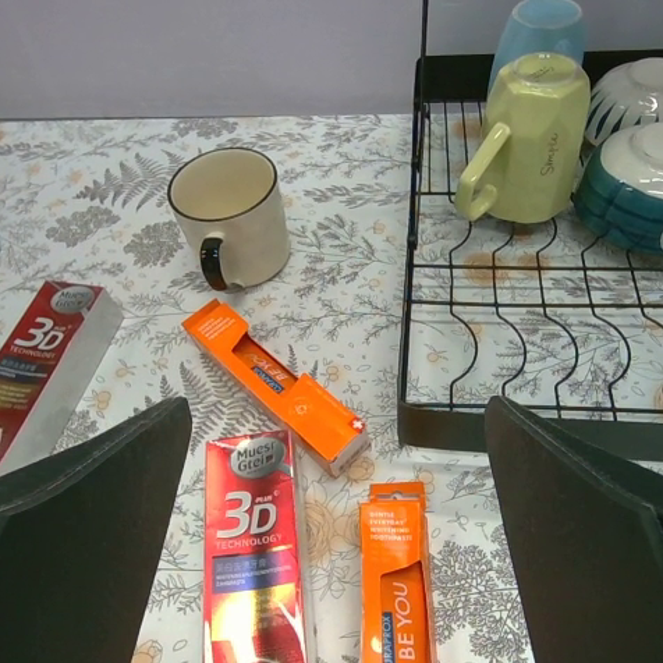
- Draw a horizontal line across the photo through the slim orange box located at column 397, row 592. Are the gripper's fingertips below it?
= no
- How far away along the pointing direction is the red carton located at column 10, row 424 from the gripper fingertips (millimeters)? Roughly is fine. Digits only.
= 115
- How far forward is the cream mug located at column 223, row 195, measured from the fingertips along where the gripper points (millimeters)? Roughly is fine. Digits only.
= 312
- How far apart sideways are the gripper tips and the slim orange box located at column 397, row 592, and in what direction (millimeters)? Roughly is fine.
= 34 to the right
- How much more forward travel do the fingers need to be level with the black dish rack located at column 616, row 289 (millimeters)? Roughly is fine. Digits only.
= 234
